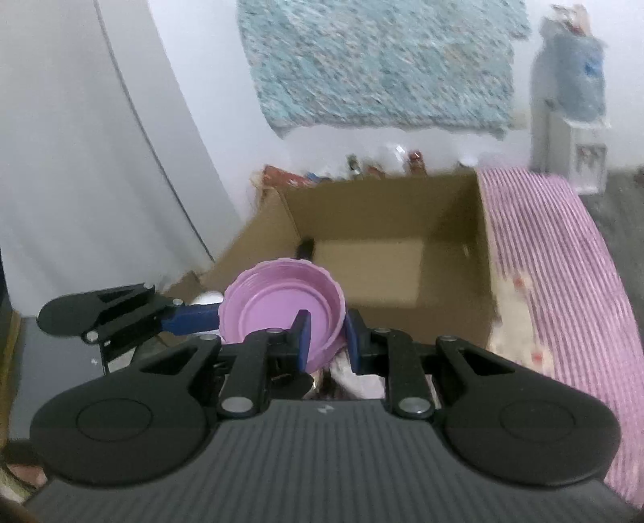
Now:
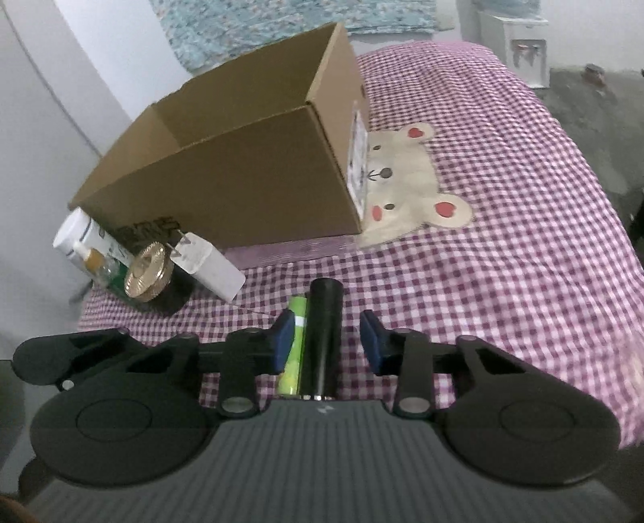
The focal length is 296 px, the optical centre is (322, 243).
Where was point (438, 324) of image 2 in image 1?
hidden
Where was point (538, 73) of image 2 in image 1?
[596, 178]
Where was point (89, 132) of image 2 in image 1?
[168, 166]
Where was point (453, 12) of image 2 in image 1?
[526, 111]
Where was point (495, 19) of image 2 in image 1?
[564, 123]
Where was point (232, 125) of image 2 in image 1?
[356, 234]
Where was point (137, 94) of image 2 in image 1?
[224, 143]
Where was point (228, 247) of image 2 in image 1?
hidden
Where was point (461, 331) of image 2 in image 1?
hidden
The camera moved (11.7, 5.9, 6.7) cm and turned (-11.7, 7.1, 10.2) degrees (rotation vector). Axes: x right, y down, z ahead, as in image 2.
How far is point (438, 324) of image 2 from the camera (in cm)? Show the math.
Same point in image 1: hidden, so can't triangulate
Depth ≈ 17.4 cm
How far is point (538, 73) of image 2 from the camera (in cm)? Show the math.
Same point in image 1: (596, 178)
Lens distortion: too large to triangulate
Depth ≈ 96.3 cm
